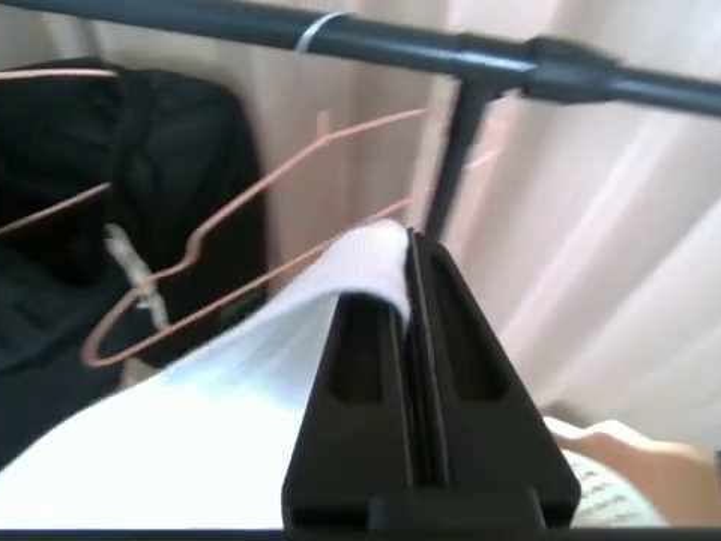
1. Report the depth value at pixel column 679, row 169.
603 mm
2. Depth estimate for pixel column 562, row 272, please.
804 mm
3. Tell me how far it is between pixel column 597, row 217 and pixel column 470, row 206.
179 mm
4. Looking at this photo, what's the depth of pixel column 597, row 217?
690 mm
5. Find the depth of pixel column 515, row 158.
638 mm
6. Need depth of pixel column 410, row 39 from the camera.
268 mm
